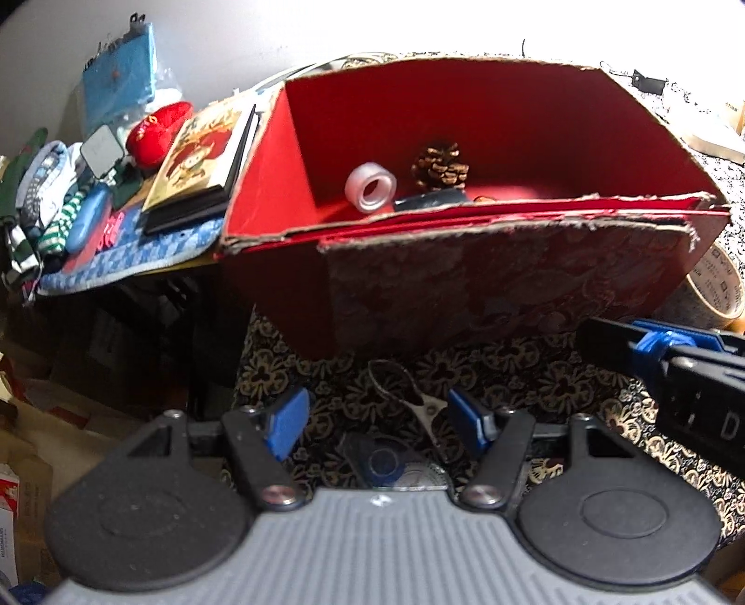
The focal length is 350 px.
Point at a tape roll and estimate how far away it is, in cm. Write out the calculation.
Position in the image: (371, 187)
Edge pixels: (353, 205), (387, 170)
Apparent span = √((387 - 353)² + (205 - 170)²) = 49 px
Physical span ≈ 4.1 cm
Distance from the camera = focal length · physical span / apparent span = 350 · 4.1 / 49 = 29.3 cm
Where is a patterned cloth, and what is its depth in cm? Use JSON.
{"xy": [550, 373], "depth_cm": 21.8}
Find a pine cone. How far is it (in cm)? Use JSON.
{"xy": [440, 168], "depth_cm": 27.2}
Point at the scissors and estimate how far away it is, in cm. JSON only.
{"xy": [410, 400], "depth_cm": 22.2}
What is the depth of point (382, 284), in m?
0.161
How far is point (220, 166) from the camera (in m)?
0.344
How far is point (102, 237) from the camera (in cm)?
38.9
